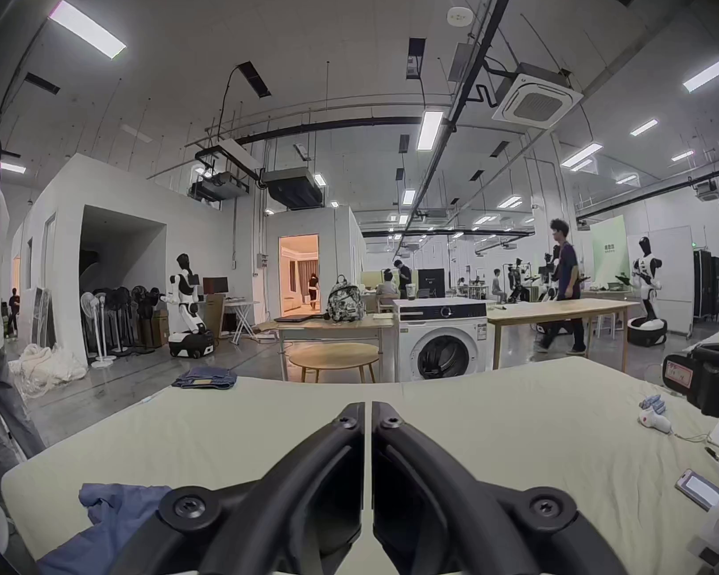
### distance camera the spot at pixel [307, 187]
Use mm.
Measured from the camera, the spot at pixel [307, 187] is 5460 millimeters away.

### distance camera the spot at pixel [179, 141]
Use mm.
Measured from the camera, the spot at pixel [179, 141] is 5144 millimeters away.

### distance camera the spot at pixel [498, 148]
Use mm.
Measured from the camera, the spot at pixel [498, 148] is 6500 millimeters away.

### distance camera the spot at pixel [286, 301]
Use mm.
Measured from the camera, the spot at pixel [286, 301] is 7027 millimeters away.

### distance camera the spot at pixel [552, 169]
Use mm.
Measured from the camera, the spot at pixel [552, 169] is 5174 millimeters away.

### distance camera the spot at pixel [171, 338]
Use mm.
Measured from the camera, the spot at pixel [171, 338] is 3057 millimeters away.

